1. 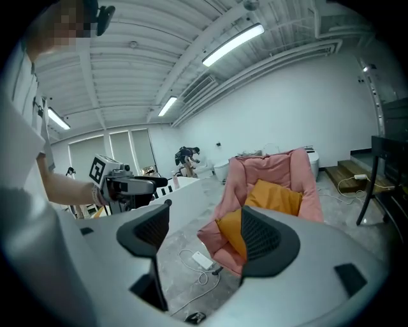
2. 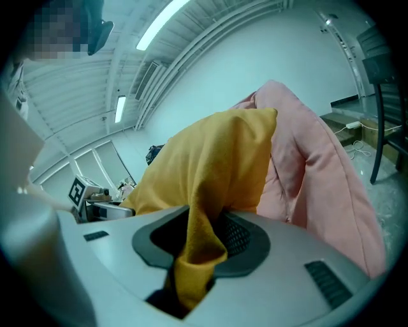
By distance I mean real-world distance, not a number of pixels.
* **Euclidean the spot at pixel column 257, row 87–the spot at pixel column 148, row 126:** 4.08 metres.
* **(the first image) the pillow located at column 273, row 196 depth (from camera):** 0.49 metres.
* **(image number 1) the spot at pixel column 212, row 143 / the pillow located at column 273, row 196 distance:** 3.01 metres.
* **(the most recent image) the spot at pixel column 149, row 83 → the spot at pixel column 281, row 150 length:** 2.93 metres.
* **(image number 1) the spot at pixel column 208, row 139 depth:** 3.50 metres.
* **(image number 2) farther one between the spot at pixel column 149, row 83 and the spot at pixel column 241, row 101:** The spot at pixel column 149, row 83.
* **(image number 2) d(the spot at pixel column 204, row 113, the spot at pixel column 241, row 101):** 2.08 metres.
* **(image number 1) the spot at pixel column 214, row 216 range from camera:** 0.55 metres.
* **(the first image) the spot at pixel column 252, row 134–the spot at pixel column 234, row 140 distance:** 0.56 metres.
